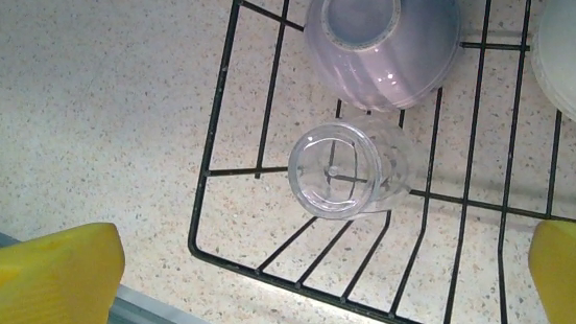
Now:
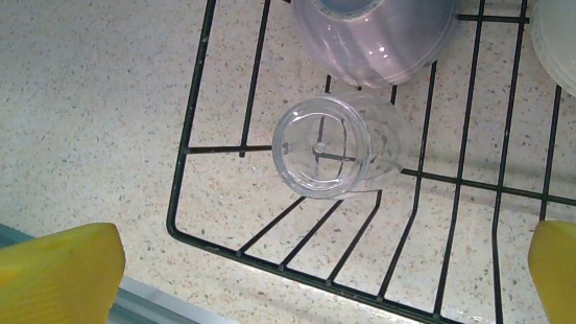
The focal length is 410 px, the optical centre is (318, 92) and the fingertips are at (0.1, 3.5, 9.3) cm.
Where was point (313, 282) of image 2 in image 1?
[328, 299]
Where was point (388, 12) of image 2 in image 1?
[396, 42]
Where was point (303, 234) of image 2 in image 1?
[315, 253]
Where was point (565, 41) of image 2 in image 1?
[563, 69]
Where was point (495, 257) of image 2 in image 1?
[501, 275]
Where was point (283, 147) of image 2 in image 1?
[298, 170]
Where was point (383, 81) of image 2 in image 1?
[392, 105]
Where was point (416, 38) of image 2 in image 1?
[423, 66]
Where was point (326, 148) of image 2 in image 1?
[338, 171]
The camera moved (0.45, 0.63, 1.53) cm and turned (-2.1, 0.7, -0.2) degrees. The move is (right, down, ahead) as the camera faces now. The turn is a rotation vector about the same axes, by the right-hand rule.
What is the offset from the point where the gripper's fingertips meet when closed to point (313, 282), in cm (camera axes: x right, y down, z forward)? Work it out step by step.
Same point in image 1: (328, 299)
Lens distortion: small
Without the rotation = (328, 299) rotated by (2.1, -0.7, 0.2) degrees = (322, 280)
Parallax in x = 322 - 313 = 9 px, too small to triangulate
Depth ≈ 19.6 cm
Right of the camera = (x - centre x) × depth / focal length = (313 - 318) × 19.6 / 410 = -0.2 cm
Down from the camera = (y - centre y) × depth / focal length = (282 - 92) × 19.6 / 410 = 9.1 cm
Offset = (right, down, depth) - fingertips = (-0.2, 9.1, 19.6) - (0.1, 3.5, 9.3) = (-0.3, 5.6, 10.3) cm
If I closed now, would that point be between the fingertips? no
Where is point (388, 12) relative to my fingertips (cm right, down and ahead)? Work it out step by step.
Same point in image 1: (396, 42)
Lens distortion: small
Without the rotation = (396, 42) rotated by (2.1, -0.7, 0.2) degrees = (391, 27)
Parallax in y = 27 - 12 = 15 px
Pixels from centre = 27 - 92 = -65 px
Depth = (focal length × move down - pixels from centre × move ahead) / parallax = (410 × 0.63 - (-65) × 1.53) / 15 = (258.3 - (-99.45)) / 15 = 357.75 / 15 = 23.9 cm
Right of the camera = (x - centre x) × depth / focal length = (388 - 318) × 23.9 / 410 = 4.1 cm
Down from the camera = (y - centre y) × depth / focal length = (12 - 92) × 23.9 / 410 = -4.7 cm
Offset = (right, down, depth) - fingertips = (4.1, -4.7, 23.9) - (0.1, 3.5, 9.3) = (4.0, -8.2, 14.6) cm
If I closed now, would that point be between the fingertips? no
